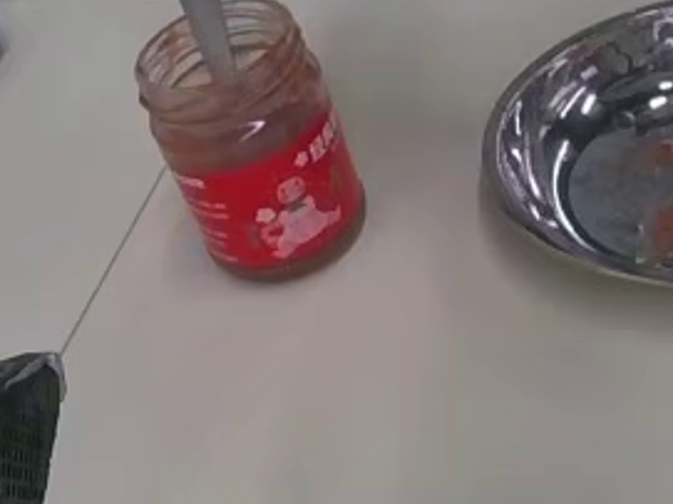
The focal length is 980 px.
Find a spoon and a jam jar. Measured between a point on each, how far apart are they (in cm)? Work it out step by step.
Spoon: pixel (209, 28), depth ≈ 28.8 cm
Jam jar: pixel (257, 142), depth ≈ 30.6 cm
Difference in the image plane ≈ 3.4 cm
Depth difference = 30.6 − 28.8 = 1.8 cm
Total distance = √(difference in the image plane² + depth difference²) = √(3.4² + 1.8²) = 3.8 cm
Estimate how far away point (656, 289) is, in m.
0.293
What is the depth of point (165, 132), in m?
0.309
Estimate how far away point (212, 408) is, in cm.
31.6
